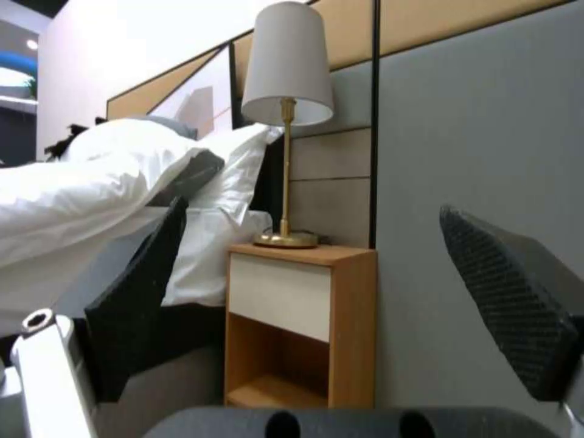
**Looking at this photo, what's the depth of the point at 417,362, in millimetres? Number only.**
886

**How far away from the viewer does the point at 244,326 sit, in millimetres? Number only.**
988

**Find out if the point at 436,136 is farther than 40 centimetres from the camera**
Yes

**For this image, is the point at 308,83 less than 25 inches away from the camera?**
No

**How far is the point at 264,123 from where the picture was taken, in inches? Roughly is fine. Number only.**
43

